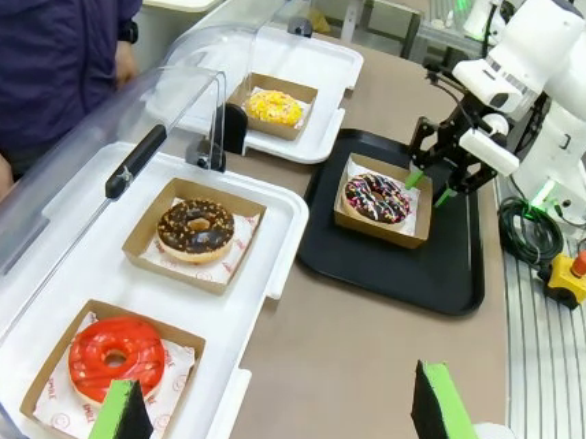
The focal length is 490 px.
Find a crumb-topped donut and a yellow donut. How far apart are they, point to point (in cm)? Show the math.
Crumb-topped donut: at (371, 196), depth ≈ 68.0 cm
Yellow donut: at (274, 107), depth ≈ 78.2 cm
Gap in the image plane ≈ 20.7 cm
Depth gap = 78.2 - 68.0 = 10.2 cm
Total distance = √(gap in the image plane² + depth gap²) = √(20.7² + 10.2²) = 23.1 cm
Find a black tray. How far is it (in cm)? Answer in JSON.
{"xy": [436, 275], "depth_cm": 62.9}
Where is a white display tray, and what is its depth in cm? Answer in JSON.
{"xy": [95, 271], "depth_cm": 54.5}
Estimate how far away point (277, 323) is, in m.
0.546
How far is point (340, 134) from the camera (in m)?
0.813
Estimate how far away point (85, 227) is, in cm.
34.6
